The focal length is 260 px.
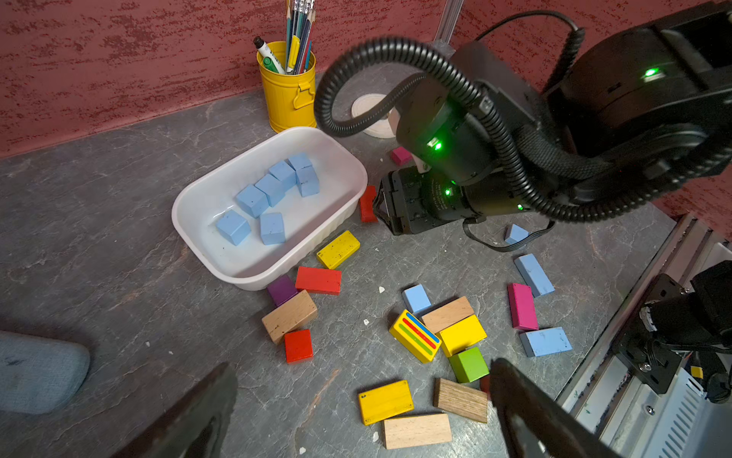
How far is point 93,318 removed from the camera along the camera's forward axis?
30.3 centimetres

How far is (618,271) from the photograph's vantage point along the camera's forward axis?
0.443 meters

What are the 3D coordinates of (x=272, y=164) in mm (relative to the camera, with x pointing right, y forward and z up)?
(-147, 416, 93)

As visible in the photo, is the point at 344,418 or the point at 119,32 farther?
the point at 119,32

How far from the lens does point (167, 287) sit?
33.2 centimetres

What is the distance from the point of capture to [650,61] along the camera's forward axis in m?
0.136

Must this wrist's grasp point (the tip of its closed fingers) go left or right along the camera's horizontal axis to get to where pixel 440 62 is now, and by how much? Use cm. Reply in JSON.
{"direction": "right", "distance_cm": 3.7}

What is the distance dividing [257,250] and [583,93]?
374 mm

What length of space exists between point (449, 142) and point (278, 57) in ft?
1.384

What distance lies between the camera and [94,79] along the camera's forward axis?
0.403 meters

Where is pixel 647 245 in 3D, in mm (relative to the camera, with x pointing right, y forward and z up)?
(534, 481, -34)

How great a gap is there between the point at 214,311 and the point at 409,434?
267mm

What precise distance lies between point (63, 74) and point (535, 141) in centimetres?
61.0

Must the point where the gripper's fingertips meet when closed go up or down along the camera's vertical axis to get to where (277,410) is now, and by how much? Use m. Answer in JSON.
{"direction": "down", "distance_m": 0.141}

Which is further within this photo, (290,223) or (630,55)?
(290,223)

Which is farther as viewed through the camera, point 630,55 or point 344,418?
point 344,418

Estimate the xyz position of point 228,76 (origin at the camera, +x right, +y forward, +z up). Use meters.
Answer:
(-0.270, 0.514, 0.281)

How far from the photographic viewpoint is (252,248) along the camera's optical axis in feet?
1.216

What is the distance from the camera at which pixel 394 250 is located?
403 millimetres

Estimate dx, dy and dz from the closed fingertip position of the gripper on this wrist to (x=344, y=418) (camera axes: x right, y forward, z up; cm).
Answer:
(-2.1, 19.6, -15.2)

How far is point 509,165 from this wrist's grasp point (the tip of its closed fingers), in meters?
0.136

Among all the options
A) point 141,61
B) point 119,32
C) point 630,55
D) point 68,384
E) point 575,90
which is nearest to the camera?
point 630,55

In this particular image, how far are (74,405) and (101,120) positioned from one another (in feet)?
1.391

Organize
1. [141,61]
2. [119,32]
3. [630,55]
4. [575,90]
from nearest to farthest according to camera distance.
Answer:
[630,55]
[575,90]
[119,32]
[141,61]

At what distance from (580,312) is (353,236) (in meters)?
0.368

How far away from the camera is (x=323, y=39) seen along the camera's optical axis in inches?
22.61

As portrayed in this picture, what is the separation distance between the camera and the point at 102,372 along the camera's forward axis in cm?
28.1
